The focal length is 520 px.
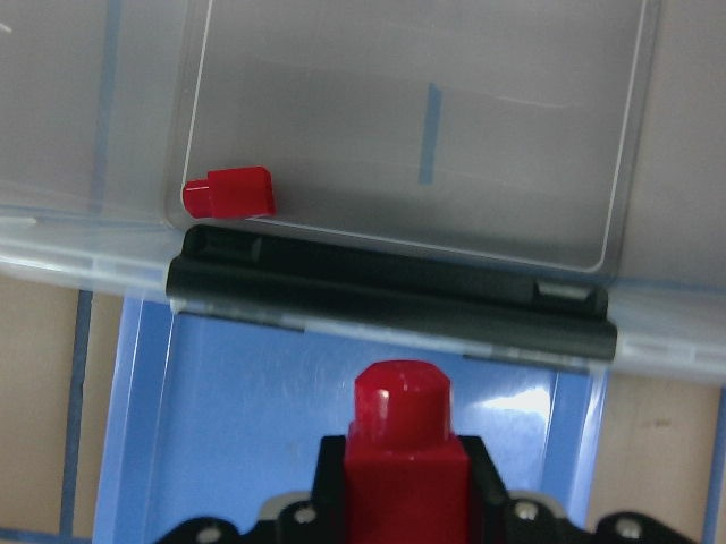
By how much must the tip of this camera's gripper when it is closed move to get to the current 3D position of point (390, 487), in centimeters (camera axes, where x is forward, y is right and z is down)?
(-2.7, -0.6, -0.4)

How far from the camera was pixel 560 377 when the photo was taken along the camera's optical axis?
0.38 metres

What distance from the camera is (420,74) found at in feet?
1.24

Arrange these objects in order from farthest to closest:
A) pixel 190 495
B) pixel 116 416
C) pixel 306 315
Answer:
pixel 190 495, pixel 116 416, pixel 306 315

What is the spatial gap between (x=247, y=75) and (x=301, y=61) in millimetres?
39

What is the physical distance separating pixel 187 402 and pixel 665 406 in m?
0.35

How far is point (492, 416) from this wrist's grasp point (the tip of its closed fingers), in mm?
242

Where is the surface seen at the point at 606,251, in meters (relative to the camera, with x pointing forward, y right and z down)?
(0.379, 0.173, -0.015)

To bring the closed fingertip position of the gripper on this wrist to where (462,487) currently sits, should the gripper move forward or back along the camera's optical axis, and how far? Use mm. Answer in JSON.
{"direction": "back", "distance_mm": 26}

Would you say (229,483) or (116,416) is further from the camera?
(229,483)

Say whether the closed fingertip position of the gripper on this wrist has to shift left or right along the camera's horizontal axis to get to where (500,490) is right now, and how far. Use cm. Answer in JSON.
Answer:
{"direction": "right", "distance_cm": 2.0}

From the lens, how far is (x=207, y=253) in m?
0.21

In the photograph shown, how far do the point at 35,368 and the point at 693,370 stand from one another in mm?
415

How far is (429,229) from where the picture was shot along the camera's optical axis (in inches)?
14.91

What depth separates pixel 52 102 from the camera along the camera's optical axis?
1.238 ft

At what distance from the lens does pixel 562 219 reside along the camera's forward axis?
14.92 inches

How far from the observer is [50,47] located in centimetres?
37.6

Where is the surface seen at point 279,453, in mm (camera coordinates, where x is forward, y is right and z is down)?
(383, -64, 133)

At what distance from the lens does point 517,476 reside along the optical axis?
384 mm

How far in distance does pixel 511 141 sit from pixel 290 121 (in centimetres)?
15.9

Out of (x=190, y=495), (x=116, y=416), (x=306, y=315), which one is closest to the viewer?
(x=306, y=315)

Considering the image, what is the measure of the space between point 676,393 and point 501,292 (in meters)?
0.25

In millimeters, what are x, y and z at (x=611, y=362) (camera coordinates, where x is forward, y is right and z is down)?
(207, 97, 36)

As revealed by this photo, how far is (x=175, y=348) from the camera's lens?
382mm

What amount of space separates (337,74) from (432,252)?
0.476ft

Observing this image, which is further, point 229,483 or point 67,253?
point 229,483

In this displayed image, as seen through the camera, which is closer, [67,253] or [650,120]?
[67,253]
